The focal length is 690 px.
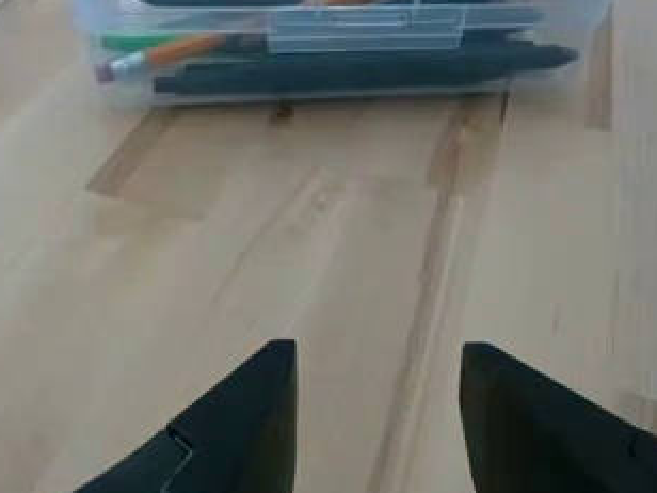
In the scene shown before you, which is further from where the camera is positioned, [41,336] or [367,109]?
[367,109]

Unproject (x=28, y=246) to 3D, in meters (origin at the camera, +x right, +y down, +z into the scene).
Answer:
(-0.094, 0.000, 0.213)

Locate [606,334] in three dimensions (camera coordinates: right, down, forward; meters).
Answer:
(0.083, 0.026, 0.208)

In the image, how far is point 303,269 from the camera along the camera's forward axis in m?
0.216

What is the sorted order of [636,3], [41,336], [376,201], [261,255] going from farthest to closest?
[636,3] > [376,201] > [261,255] > [41,336]

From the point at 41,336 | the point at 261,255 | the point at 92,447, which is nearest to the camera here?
the point at 92,447

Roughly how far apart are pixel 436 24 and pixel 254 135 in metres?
0.080

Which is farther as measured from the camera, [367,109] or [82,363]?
[367,109]

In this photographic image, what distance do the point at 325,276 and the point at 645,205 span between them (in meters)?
0.122

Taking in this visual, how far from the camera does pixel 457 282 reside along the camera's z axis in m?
0.218

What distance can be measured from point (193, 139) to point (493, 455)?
19.1cm

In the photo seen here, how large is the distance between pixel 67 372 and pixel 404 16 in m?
0.171

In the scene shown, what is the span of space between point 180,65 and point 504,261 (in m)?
0.135

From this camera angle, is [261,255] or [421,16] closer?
[261,255]

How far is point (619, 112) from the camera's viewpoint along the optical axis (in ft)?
0.943

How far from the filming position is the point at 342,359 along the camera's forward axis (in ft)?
0.639

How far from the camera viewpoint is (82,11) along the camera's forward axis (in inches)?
9.20

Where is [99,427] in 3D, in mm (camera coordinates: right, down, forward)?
(-59, 46, 175)

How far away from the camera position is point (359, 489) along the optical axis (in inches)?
6.66

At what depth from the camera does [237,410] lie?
7.9cm

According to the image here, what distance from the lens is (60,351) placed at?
0.620 ft

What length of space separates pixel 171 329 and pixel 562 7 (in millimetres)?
190

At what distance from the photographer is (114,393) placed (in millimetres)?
181
